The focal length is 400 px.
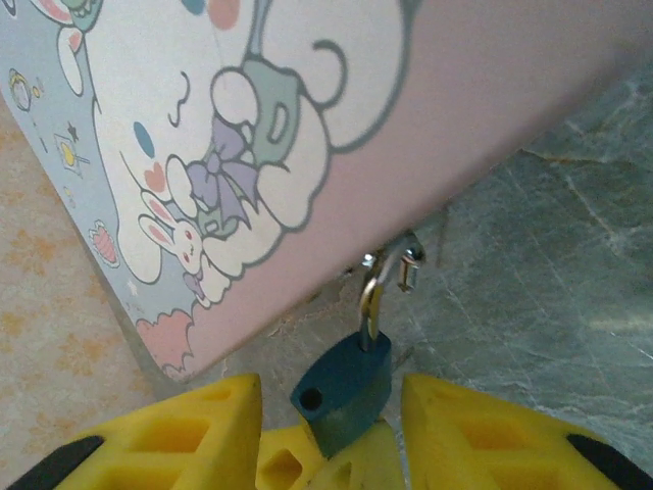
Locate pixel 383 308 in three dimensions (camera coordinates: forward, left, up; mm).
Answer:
(160, -21, -27)

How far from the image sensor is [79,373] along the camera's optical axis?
0.506 meters

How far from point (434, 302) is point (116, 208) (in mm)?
105

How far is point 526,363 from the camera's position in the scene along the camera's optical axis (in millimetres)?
125

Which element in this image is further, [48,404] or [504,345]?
[48,404]

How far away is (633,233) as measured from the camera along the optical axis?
94 mm

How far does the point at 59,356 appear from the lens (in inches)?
19.50

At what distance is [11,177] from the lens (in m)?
0.488

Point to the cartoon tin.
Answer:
(459, 102)

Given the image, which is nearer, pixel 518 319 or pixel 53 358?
pixel 518 319

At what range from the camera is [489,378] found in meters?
0.137

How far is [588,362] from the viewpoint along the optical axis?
0.112 meters

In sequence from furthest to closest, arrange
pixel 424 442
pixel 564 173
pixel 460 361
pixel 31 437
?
pixel 31 437 > pixel 460 361 > pixel 564 173 > pixel 424 442

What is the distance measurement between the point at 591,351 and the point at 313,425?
80mm

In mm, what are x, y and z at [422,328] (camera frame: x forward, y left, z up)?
(149, -34, -32)

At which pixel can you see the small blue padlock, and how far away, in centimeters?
[342, 392], 9.6 centimeters

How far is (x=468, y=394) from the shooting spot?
7.7 centimetres

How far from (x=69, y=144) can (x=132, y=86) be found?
0.046 metres
